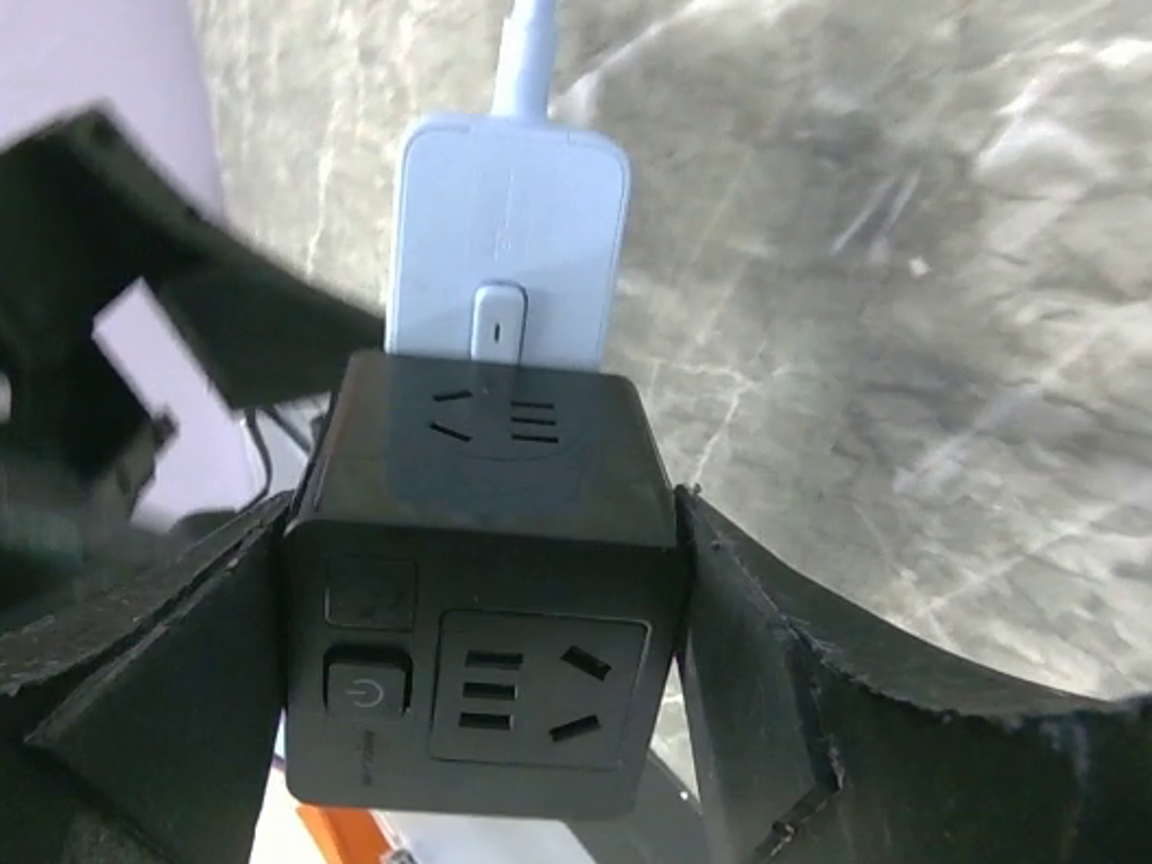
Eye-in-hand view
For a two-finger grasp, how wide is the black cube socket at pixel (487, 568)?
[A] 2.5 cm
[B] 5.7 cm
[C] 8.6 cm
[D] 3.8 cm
[B]
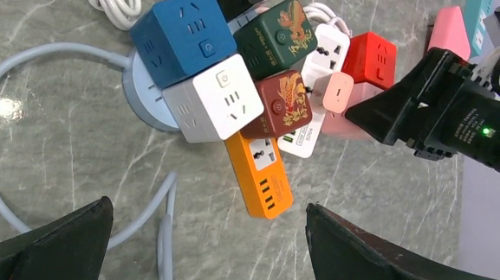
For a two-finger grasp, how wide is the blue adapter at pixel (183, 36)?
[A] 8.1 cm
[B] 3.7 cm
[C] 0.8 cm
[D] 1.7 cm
[A]
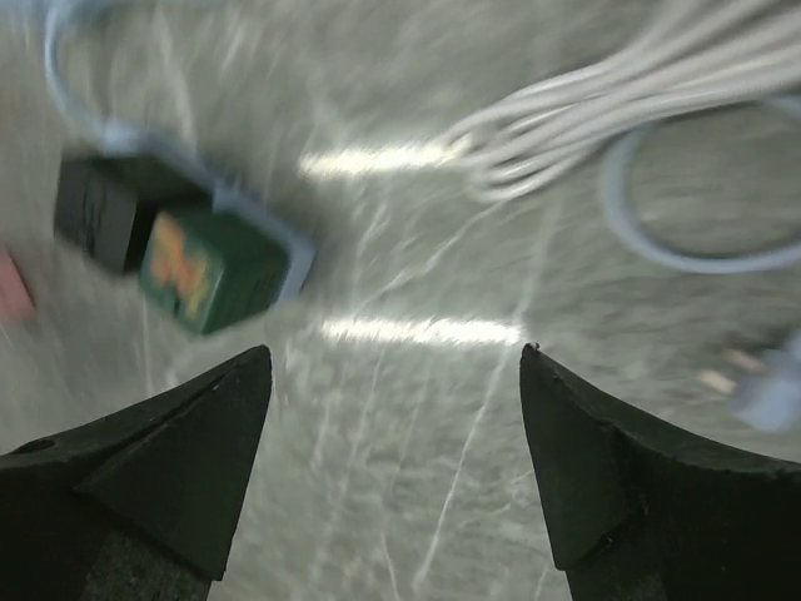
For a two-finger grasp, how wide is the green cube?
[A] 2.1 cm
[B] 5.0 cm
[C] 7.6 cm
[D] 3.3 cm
[C]
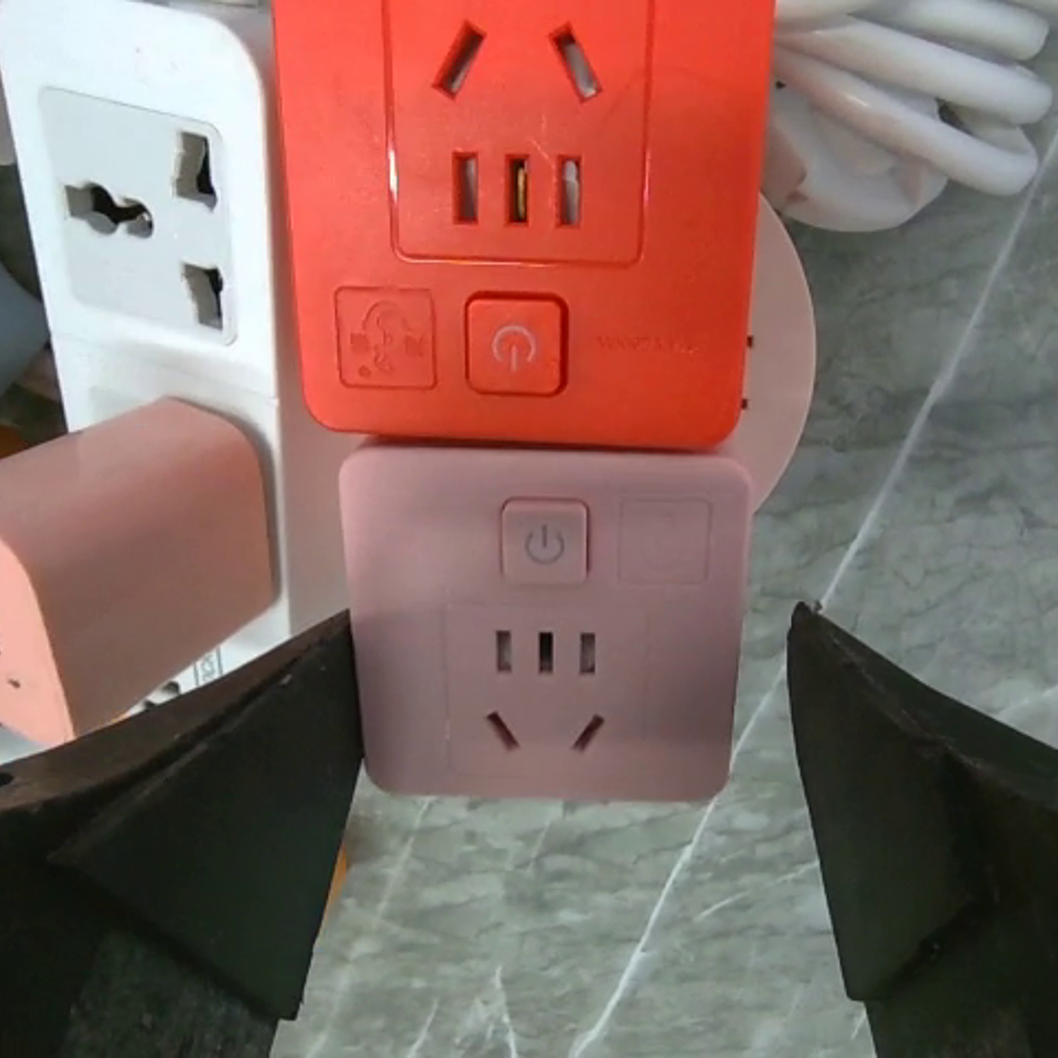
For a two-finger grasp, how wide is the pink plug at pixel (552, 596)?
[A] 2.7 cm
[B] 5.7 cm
[B]
